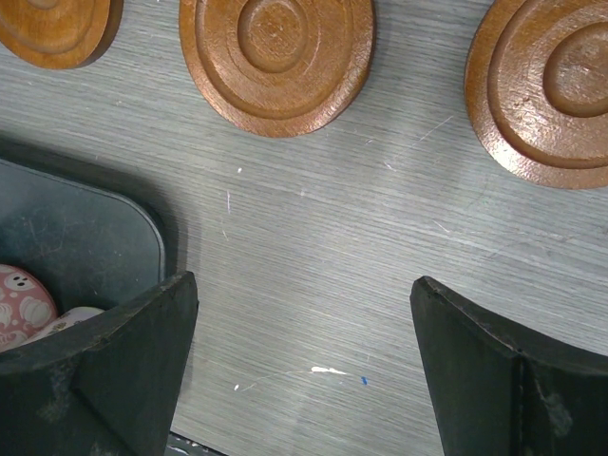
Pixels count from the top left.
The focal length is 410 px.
the black tray at (18, 218) depth from viewpoint - 13.7 inches
more distant of the surface at (459, 36) / the surface at (574, 350) - The surface at (459, 36)
d(the black tray at (18, 218), the surface at (290, 325)) - 9.7 inches
the surface at (19, 66) or the surface at (301, 403) in front - The surface at (19, 66)
